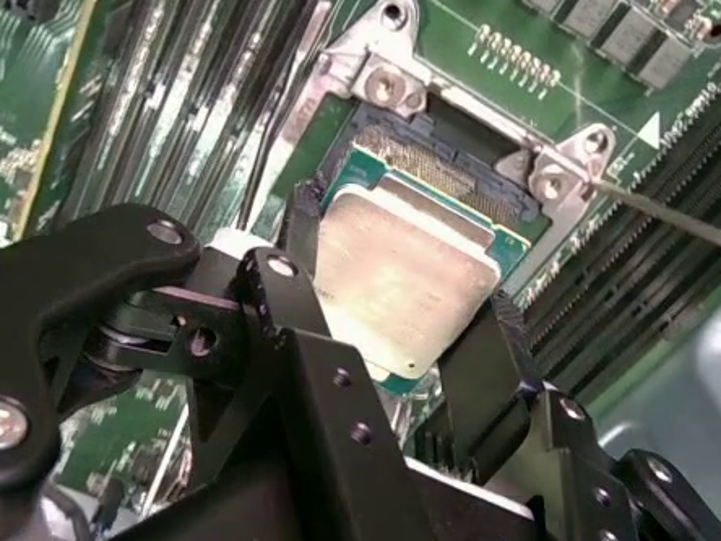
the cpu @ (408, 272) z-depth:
145 mm.
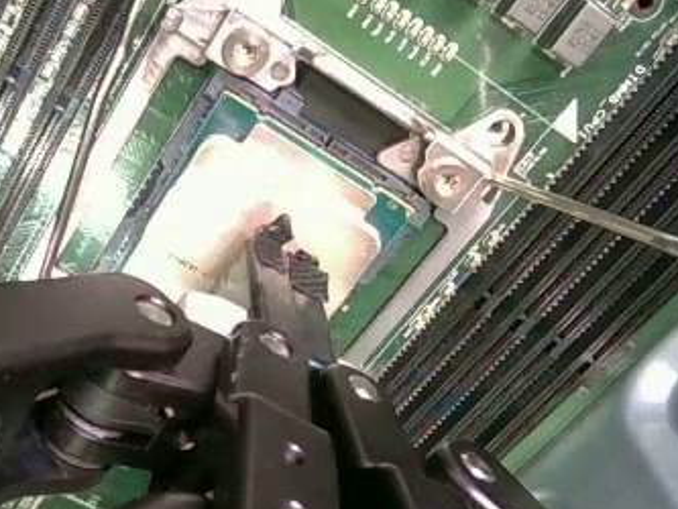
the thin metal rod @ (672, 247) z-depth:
121 mm.
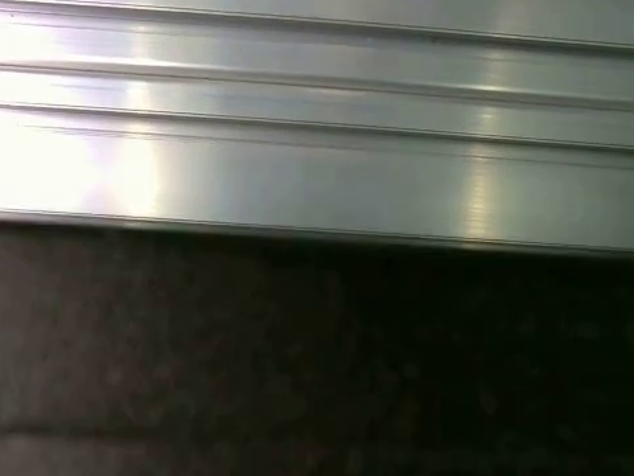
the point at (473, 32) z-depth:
194 mm.
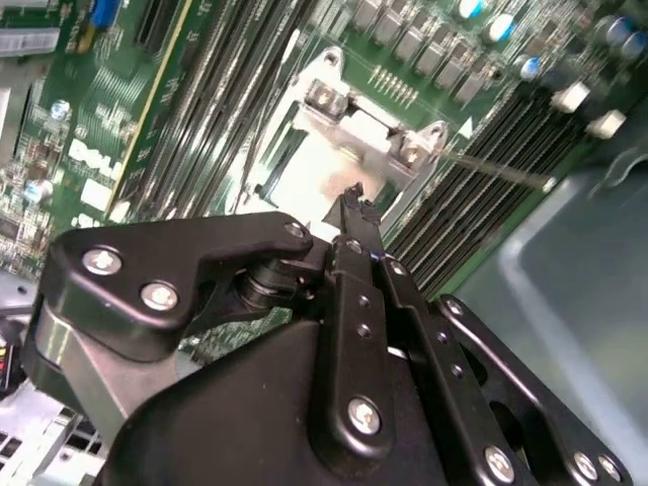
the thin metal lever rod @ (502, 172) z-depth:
183 mm.
